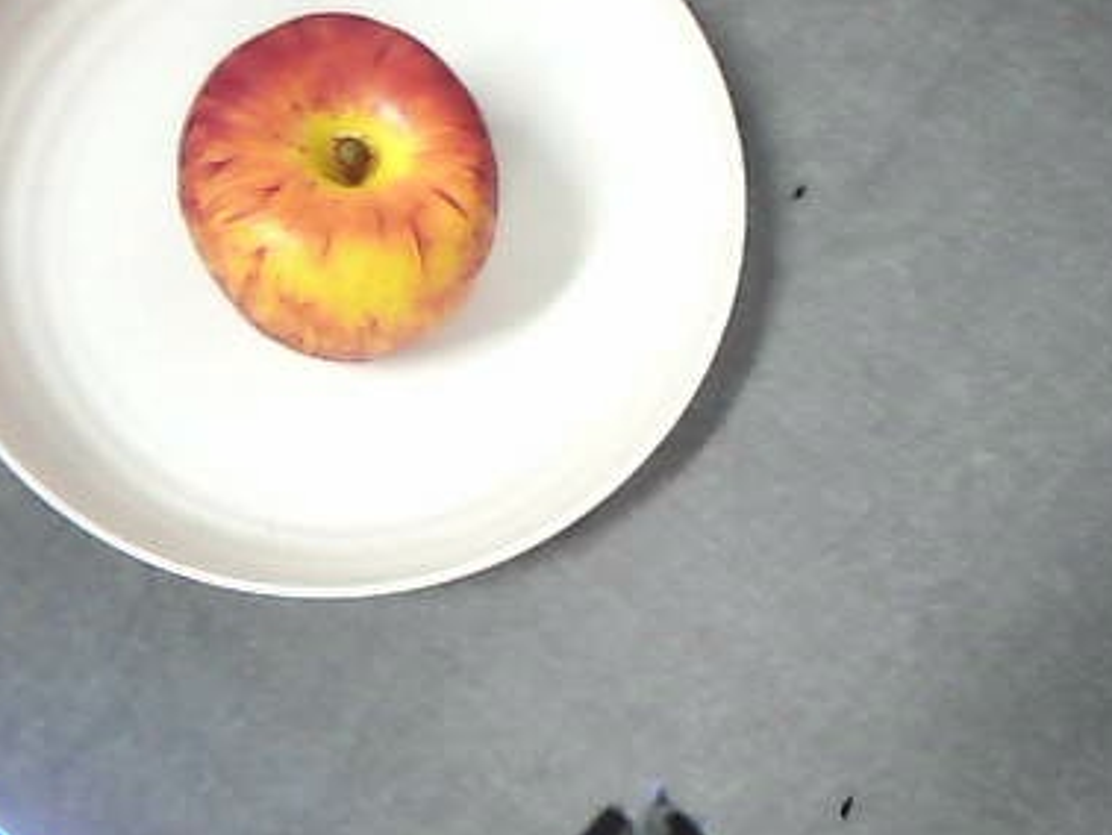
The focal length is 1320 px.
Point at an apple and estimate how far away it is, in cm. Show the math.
Position in the image: (333, 145)
Edge pixels: (200, 255), (482, 114)
Span in the image = √((482 − 200)² + (255 − 114)²) = 315 px
True span ≈ 7.0 cm
Depth = focal length × true span / span in the image = 1320 × 7.0 / 315 = 29.3 cm
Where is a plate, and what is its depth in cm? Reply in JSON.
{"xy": [251, 466], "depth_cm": 33.3}
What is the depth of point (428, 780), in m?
0.329
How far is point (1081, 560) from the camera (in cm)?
34.8
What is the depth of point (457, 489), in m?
0.334
